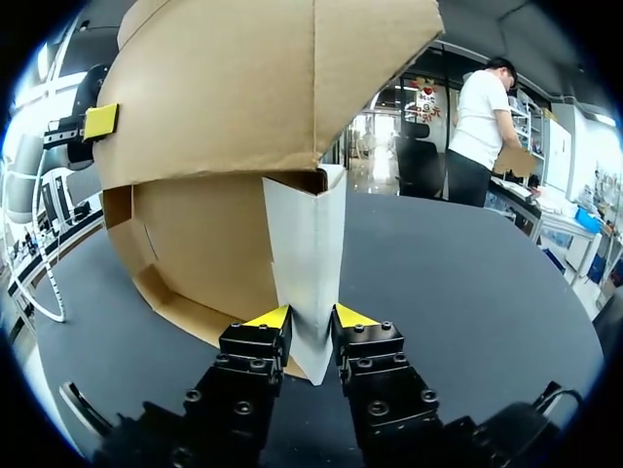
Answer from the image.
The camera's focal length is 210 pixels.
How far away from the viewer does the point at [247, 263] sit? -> 120 millimetres
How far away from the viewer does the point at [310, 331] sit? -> 102 millimetres
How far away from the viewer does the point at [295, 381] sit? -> 120 millimetres
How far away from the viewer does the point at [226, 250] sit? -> 121 millimetres
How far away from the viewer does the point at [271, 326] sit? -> 86 millimetres
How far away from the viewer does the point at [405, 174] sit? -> 1441 millimetres
